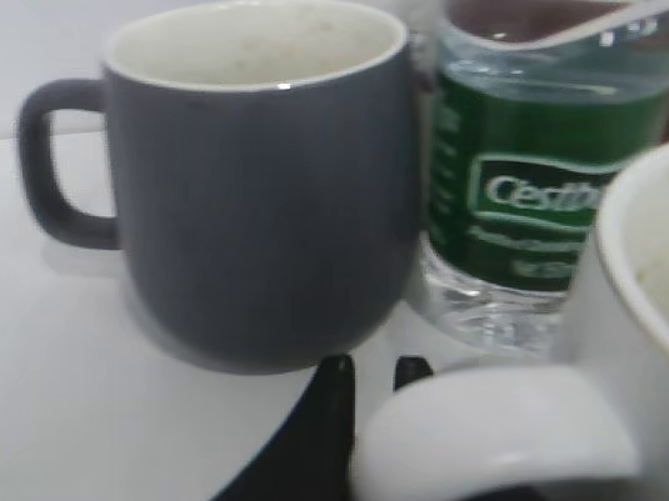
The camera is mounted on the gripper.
* **the point at [50, 266] camera depth:** 22.0 centimetres
* **the point at [69, 248]/the point at [494, 8] farther from lens:** The point at [69, 248]
* **range to the point at [196, 354]:** 18.0 centimetres
* **direct distance the point at [323, 340]–the point at [50, 266]:** 11.0 centimetres
* **the point at [293, 352] distance to camera:** 16.9 centimetres
* **the point at [295, 259] camera distance:** 15.0 centimetres
* **3D dist the point at [196, 354] to the point at [295, 259]:** 5.1 centimetres
